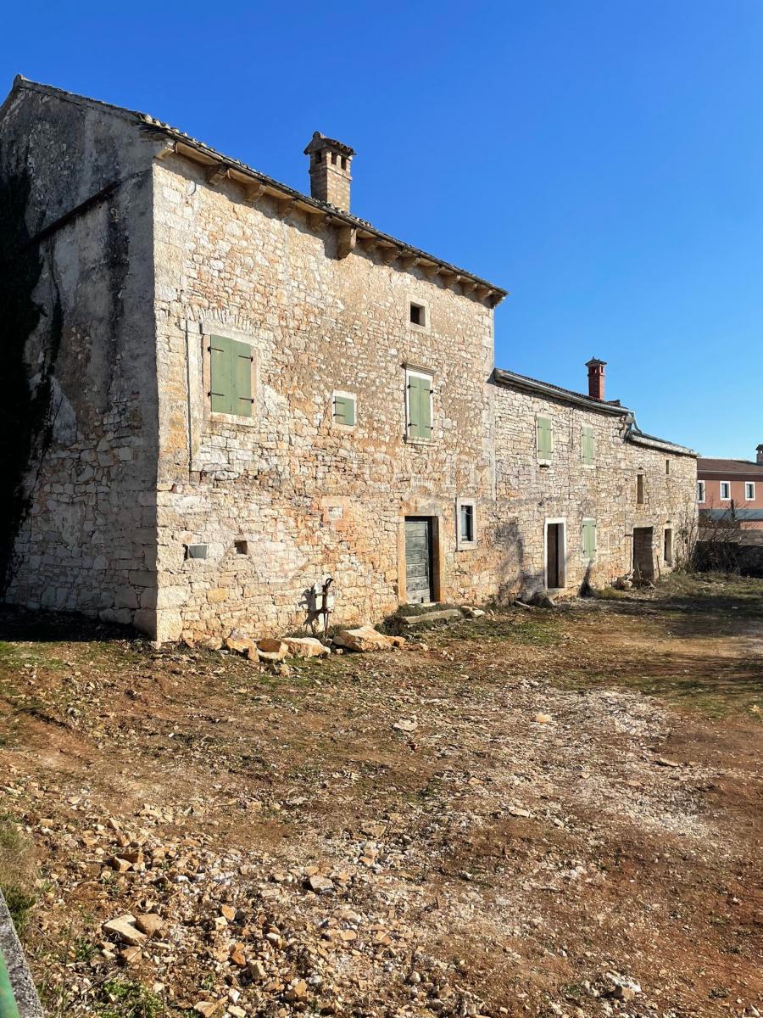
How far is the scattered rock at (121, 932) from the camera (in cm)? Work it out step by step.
Opposite edges: (104, 932), (142, 932)
Physical span ≈ 17.2 cm
Apparent span = 142 − 104 = 38 px
Focal length ≈ 650 px
Distance from the camera = focal length × physical span / apparent span = 650 × 17.2 / 38 = 294.2 cm
